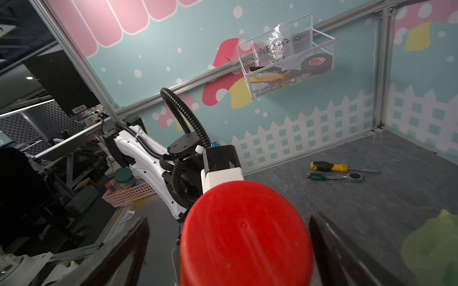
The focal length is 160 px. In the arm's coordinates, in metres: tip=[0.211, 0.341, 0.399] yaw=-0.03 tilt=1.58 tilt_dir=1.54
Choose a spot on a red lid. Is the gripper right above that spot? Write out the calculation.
Red lid: pixel (247, 244)
Where the gripper would land: (226, 229)
Gap right in the image ≈ 0.014 m
Gap up in the image ≈ -0.019 m
Image right, in the arm's axes = (cos(yaw), sin(yaw)) = (cos(-0.03), sin(-0.03)) = (1.000, -0.030)
Image up, in the arm's axes = (-sin(yaw), cos(yaw)) = (0.030, 1.000)
Move = gap right × image right + gap up × image up = 0.014 × (1.000, -0.030) + (-0.019) × (0.030, 1.000) = (0.013, -0.019) m
New position = tip + move = (0.211, 0.341) + (0.013, -0.019) = (0.224, 0.322) m
Distance to move = √(0.013² + (-0.019)²) = 0.023 m
Lined up (within 0.02 m)? 0.023 ≥ 0.02, so no
